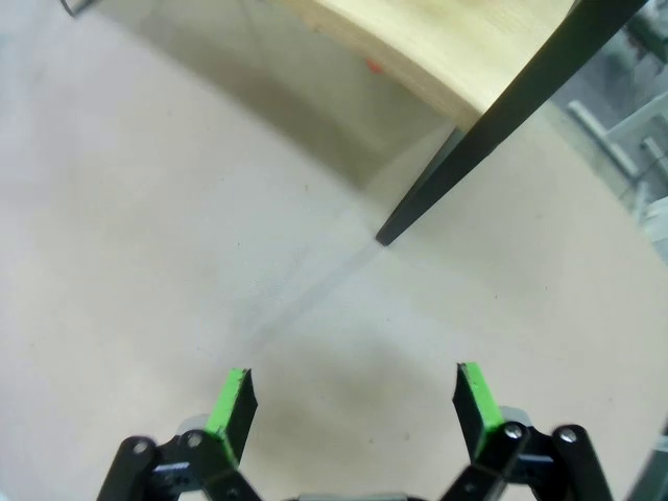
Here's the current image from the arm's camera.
Query: Please report the distance between the lens and the spot at (410, 478).
Result: 25.1 centimeters
Query: what is distance of the spot at (235, 113) to the camera
Result: 28.2 centimeters
Query: Compute the depth of the spot at (97, 71) in camera coordinates.
Result: 27.4 centimeters
Query: I'm wondering how far the spot at (235, 113) is from the spot at (335, 141).
Result: 8.5 centimeters
Query: depth of the spot at (295, 289)
Result: 26.5 centimeters
Query: Range to the spot at (335, 141)?
Result: 28.8 centimeters
Query: how far the spot at (268, 183) from the spot at (119, 427)
Result: 21.9 centimeters
